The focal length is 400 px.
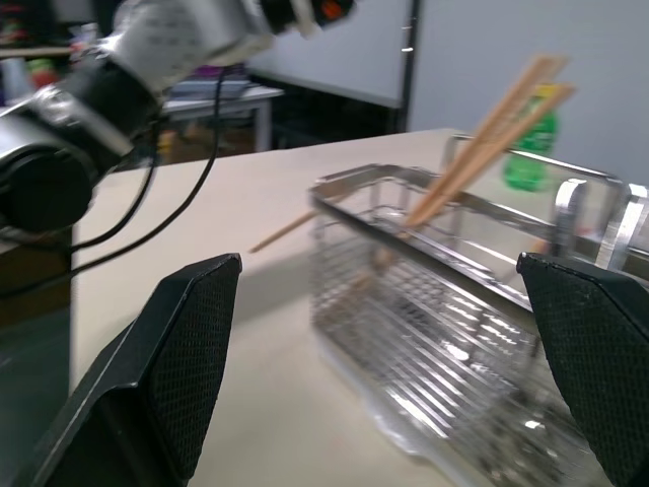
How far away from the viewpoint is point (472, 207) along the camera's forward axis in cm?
25.6

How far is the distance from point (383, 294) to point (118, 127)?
19.9cm

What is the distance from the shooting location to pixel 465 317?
193 mm

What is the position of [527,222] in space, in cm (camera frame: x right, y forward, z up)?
(11.9, 22.9, 1.2)

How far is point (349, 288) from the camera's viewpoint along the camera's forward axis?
26.3 centimetres

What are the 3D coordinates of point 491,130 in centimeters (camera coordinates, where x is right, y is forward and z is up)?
(10.3, 24.0, 6.8)

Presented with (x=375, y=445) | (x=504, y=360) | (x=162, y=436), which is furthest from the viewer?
(x=375, y=445)

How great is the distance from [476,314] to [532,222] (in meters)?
0.078

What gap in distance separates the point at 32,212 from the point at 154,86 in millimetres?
108

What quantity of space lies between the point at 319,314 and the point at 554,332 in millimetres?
226

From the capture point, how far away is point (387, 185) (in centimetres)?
30.6

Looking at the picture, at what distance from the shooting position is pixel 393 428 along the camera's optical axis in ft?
0.877

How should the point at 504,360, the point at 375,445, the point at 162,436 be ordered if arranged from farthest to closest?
1. the point at 375,445
2. the point at 504,360
3. the point at 162,436

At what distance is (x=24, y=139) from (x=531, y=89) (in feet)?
0.949

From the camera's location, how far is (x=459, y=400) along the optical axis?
0.219 m

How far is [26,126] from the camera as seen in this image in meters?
0.227

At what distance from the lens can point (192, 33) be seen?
248 mm

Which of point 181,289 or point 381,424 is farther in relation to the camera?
point 381,424

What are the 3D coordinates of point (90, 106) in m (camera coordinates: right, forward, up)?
(-0.140, 0.243, 0.084)

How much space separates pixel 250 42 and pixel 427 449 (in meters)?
0.287

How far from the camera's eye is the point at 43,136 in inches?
8.96

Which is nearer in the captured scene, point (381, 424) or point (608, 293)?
point (608, 293)
